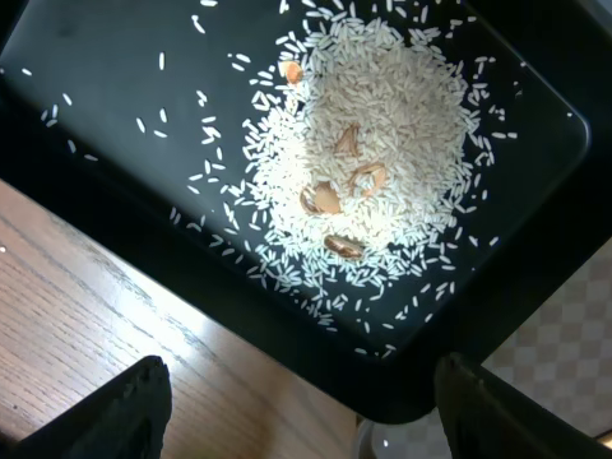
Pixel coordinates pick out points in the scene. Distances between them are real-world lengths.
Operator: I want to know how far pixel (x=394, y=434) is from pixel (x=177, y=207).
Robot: About 187 millimetres.
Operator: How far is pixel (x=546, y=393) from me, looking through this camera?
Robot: The depth is 247 millimetres.
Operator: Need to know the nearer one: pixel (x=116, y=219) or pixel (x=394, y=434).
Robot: That's pixel (x=116, y=219).
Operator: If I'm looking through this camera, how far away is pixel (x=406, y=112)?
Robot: Approximately 196 millimetres.
